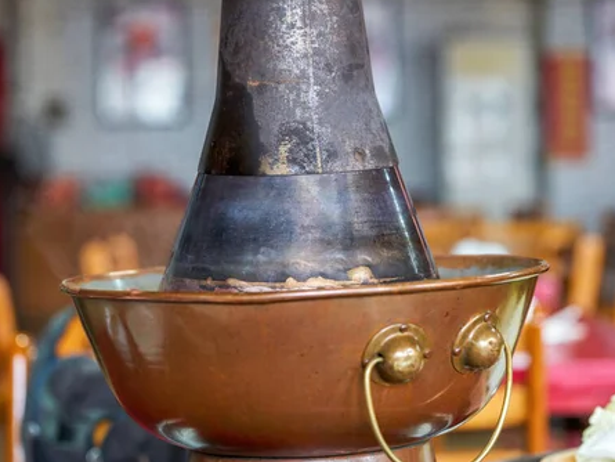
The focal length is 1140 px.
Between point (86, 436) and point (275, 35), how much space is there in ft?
3.23

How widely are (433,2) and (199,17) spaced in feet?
7.59

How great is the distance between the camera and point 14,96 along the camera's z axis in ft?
35.8

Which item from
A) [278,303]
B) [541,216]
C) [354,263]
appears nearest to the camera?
[278,303]

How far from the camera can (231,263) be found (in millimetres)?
927

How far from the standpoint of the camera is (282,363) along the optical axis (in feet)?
2.63

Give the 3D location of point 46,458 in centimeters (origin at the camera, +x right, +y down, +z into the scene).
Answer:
(-40, 35, 172)

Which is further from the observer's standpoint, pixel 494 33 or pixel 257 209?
pixel 494 33

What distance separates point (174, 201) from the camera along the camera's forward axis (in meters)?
9.56

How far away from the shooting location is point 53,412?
68.8 inches

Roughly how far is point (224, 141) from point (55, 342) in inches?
39.2

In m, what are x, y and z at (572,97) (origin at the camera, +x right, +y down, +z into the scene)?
(2.53, -1.27, 10.86)

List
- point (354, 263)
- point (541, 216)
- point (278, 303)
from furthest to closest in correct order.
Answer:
point (541, 216)
point (354, 263)
point (278, 303)

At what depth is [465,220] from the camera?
253 inches

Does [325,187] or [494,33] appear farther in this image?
[494,33]

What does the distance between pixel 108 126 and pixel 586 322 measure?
8.57m

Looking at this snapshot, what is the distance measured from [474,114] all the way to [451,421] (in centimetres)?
996

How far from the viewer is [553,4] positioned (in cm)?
1087

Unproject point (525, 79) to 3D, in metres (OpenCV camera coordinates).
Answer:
(2.08, -1.44, 10.84)

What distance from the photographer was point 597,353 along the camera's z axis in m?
2.61

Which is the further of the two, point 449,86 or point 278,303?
point 449,86

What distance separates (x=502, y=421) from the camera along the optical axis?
82cm

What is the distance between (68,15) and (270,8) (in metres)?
10.6
